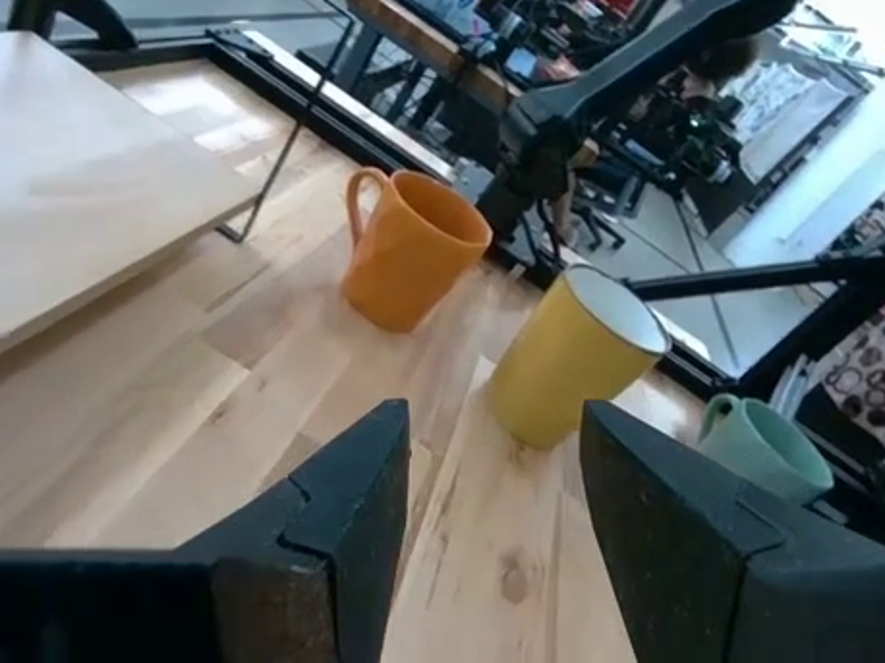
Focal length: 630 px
Operator: After the wrist spins the camera half a turn around its viewing axis, where would the green mug at (758, 443) be relative to the orange mug at (424, 238): left or right?
Robot: left
Operator: Which side of the green mug at (758, 443), right or left from the camera's view, can a gripper come in from sideways with no risk of bumping the orange mug at (424, 238)?
Robot: right
